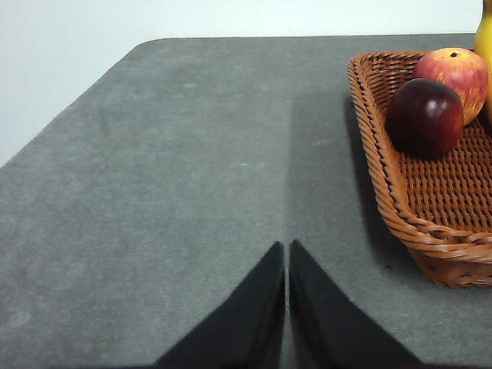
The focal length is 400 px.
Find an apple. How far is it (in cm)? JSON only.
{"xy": [456, 67], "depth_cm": 35.2}
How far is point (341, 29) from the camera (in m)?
0.686
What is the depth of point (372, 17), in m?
0.675
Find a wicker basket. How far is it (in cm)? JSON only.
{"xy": [479, 221], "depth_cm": 28.3}
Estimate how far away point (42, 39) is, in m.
0.695
